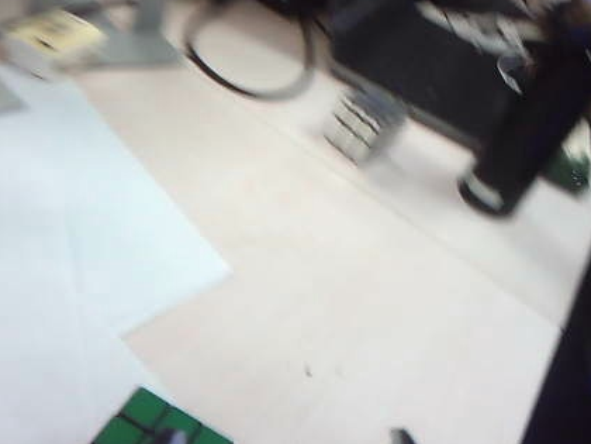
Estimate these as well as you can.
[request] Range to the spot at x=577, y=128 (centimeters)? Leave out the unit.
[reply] 62.1
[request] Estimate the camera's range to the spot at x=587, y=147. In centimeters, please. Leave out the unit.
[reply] 89.6
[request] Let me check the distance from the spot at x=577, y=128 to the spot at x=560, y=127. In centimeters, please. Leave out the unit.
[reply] 2.6
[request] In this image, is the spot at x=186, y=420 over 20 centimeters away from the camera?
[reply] yep
